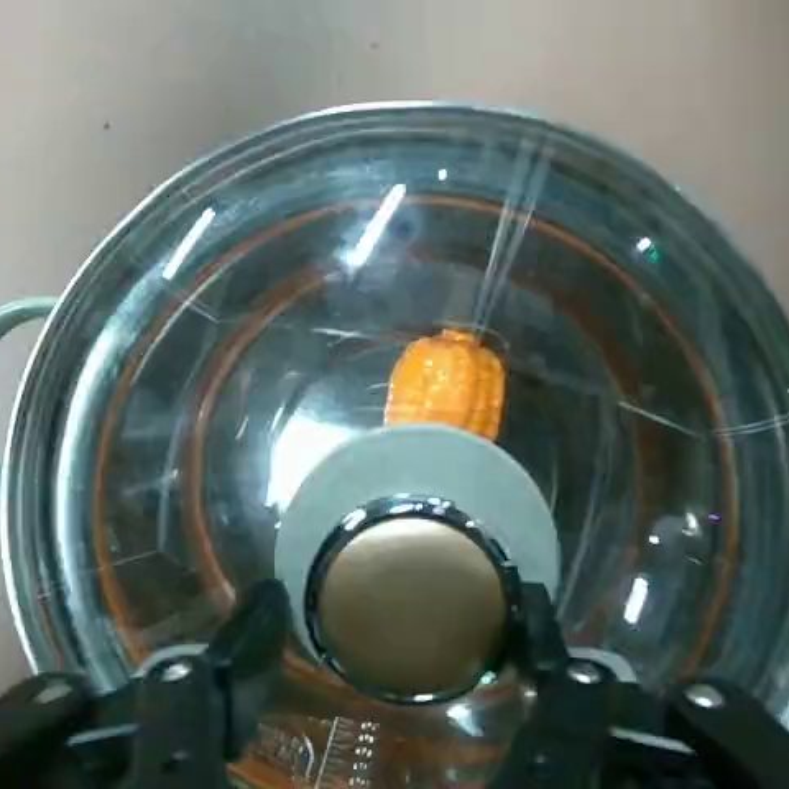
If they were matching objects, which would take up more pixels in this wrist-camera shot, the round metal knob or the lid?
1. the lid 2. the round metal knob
2

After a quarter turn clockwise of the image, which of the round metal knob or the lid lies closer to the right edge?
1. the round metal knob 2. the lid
2

